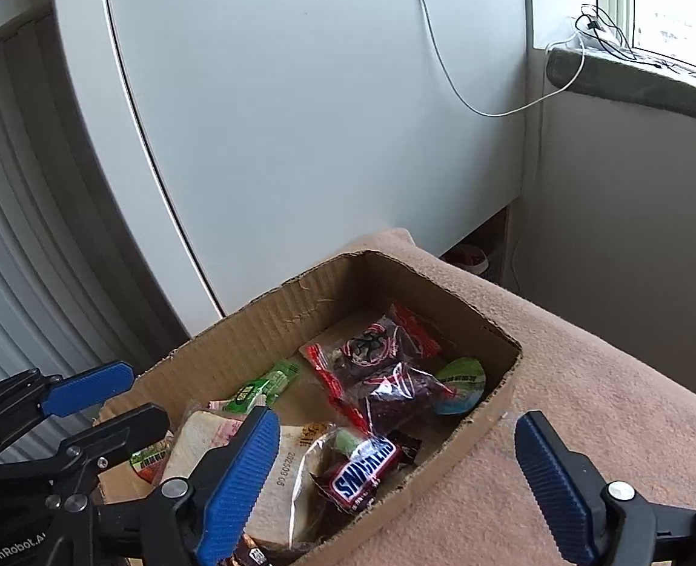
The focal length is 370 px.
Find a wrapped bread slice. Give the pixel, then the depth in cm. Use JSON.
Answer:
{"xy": [192, 436], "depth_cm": 22.1}

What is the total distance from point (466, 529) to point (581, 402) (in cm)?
12.6

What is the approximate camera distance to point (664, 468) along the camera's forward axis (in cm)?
16.2

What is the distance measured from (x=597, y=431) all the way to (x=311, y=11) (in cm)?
42.5

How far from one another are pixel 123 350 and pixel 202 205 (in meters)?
0.259

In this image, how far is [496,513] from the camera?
0.180 meters

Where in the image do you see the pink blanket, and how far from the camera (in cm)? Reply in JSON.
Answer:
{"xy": [604, 417], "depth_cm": 20.7}

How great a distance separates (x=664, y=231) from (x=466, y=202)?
0.370 m

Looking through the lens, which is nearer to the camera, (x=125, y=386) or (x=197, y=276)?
(x=125, y=386)

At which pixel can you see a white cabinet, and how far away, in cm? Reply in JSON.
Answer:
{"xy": [301, 114], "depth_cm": 33.4}

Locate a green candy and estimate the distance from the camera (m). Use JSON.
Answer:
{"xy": [265, 387], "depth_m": 0.279}

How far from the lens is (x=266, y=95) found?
0.302 meters

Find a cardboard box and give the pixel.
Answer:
[504, 378]

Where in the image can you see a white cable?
(504, 114)

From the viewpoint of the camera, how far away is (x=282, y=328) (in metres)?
0.296

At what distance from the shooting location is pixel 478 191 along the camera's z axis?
59.7cm

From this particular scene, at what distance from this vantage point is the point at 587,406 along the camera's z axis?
0.218 m

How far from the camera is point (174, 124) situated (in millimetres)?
259

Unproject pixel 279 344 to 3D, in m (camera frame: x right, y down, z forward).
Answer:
(-0.056, 0.049, 0.298)

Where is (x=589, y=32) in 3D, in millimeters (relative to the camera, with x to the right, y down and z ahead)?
(516, -596, 575)

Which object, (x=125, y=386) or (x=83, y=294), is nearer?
(x=125, y=386)

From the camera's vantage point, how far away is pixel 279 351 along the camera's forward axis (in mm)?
300

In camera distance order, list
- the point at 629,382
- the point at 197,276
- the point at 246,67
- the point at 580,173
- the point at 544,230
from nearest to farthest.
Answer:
1. the point at 629,382
2. the point at 246,67
3. the point at 197,276
4. the point at 580,173
5. the point at 544,230
